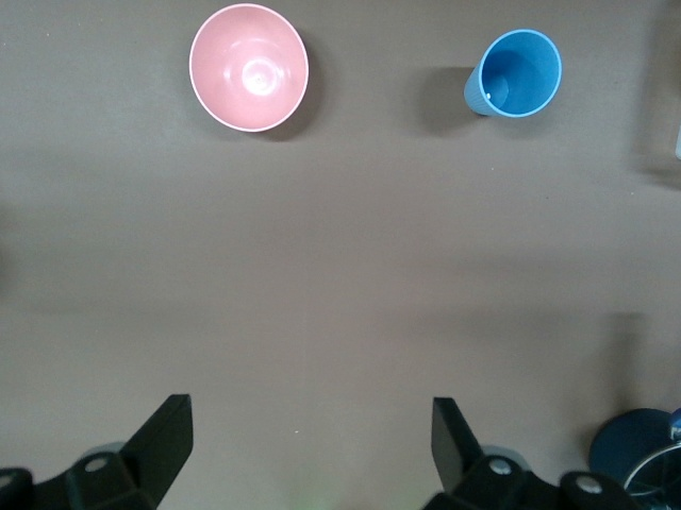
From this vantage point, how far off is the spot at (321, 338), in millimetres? 588 millimetres
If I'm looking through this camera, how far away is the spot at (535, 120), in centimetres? 51.7 centimetres
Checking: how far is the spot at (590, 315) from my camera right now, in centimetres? 57.3 centimetres
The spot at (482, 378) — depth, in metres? 0.598 metres
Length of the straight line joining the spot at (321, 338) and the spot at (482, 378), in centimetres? 24.1 centimetres
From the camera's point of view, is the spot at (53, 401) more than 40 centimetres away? yes
